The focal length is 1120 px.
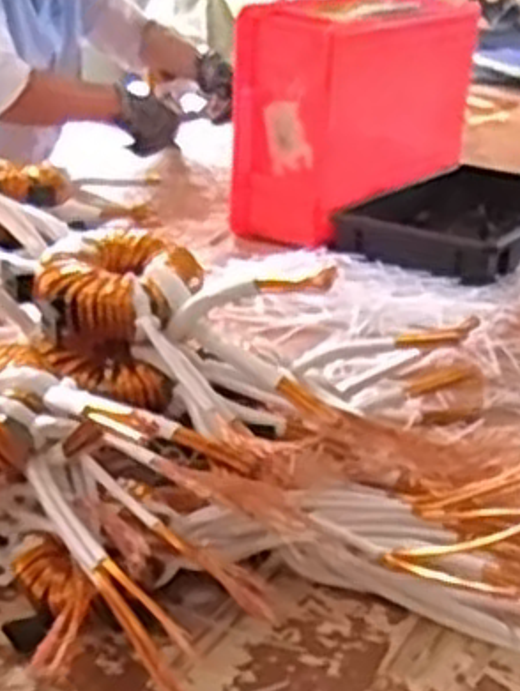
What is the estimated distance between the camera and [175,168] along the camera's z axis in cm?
198.0

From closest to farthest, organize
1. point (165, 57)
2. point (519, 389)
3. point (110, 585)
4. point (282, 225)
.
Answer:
1. point (110, 585)
2. point (519, 389)
3. point (282, 225)
4. point (165, 57)

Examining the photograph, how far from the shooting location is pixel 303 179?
1533 mm

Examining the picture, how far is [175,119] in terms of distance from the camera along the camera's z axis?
2131mm

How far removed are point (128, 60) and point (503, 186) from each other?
733 millimetres

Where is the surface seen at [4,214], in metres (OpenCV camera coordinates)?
(-0.202, -0.101, 0.909)

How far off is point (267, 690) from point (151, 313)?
0.281 m

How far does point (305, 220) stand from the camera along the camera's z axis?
5.061ft

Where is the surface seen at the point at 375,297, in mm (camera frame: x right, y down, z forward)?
(139, -55, 1363)

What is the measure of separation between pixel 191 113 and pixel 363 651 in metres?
1.512

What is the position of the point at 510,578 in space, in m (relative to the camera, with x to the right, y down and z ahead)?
(0.168, 0.156, 0.735)

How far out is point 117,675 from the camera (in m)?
0.717

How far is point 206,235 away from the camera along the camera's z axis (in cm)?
163.1

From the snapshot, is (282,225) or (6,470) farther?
(282,225)

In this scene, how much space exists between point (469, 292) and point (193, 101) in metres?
0.913

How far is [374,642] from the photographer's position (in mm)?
753

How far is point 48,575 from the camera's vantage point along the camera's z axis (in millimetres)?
764

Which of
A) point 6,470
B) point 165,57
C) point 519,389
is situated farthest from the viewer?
point 165,57

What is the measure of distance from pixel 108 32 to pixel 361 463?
1.438 m

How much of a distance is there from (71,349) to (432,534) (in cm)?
28.9

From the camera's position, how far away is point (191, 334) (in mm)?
821

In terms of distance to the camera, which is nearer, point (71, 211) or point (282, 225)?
point (71, 211)
